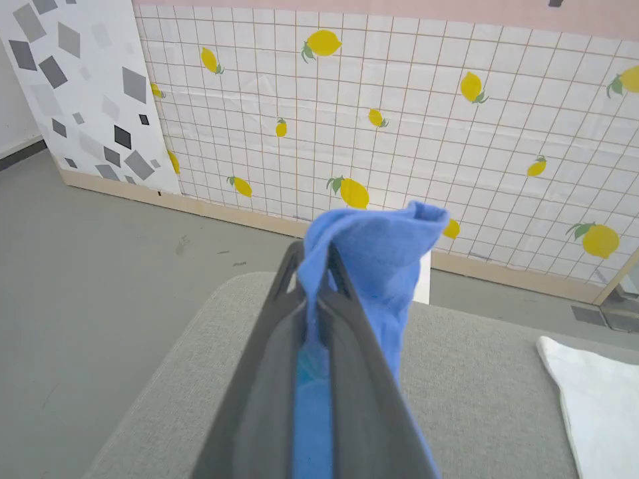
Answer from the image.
deeper of the grey padded table at (194, 372) and the spot at pixel (367, 66): spot at pixel (367, 66)
distance camera to the spot at pixel (138, 195) (millimetres): 1155
range to the spot at pixel (31, 444) (millimetres): 587
the lemon-print panel at (407, 100) depth value (millimetres): 712
